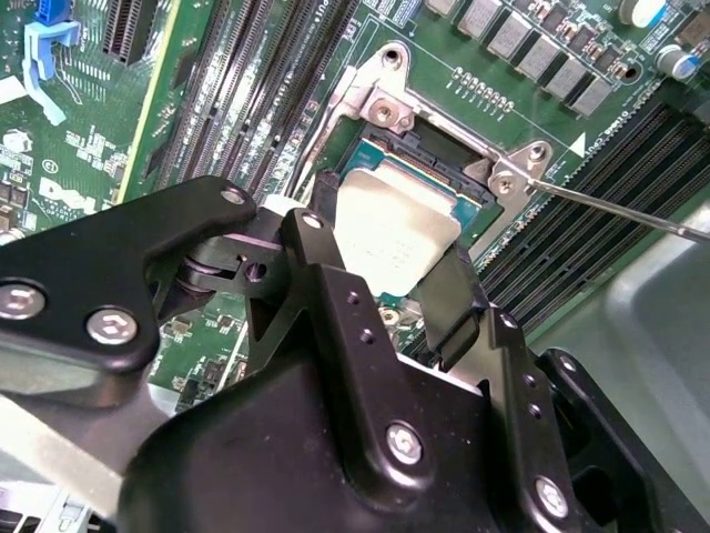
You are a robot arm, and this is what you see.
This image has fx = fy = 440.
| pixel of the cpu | (x=391, y=223) |
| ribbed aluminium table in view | No |
